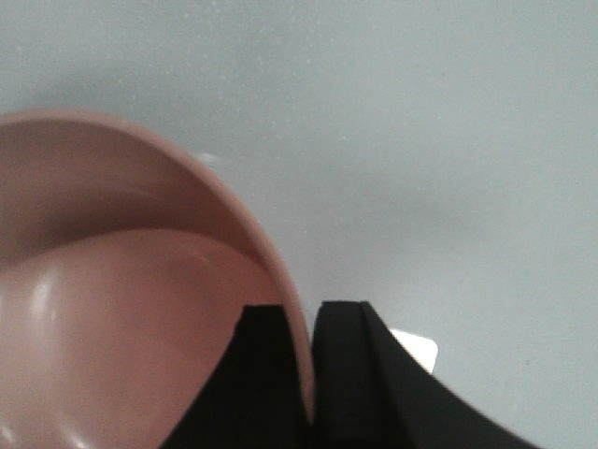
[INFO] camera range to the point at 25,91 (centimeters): 17.1
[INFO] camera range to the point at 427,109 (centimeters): 17.6
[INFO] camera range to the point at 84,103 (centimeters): 17.0
